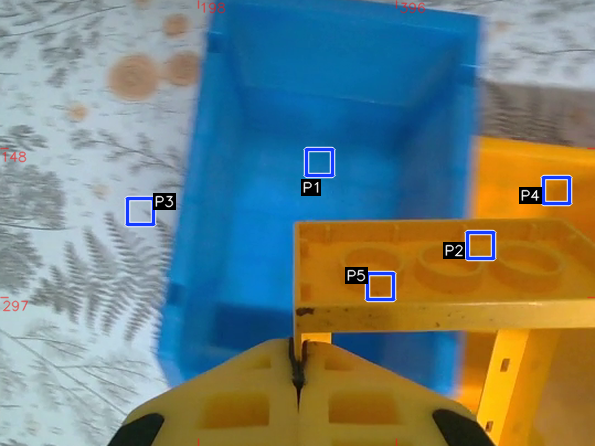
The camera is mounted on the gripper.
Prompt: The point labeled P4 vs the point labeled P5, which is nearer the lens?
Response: the point labeled P5

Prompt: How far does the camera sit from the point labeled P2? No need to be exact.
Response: about 113 mm

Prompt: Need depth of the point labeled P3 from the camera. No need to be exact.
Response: about 331 mm

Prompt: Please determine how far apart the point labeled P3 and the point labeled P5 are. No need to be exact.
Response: about 276 mm

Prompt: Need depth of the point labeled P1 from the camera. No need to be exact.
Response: about 337 mm

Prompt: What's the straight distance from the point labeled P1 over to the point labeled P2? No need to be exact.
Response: about 232 mm

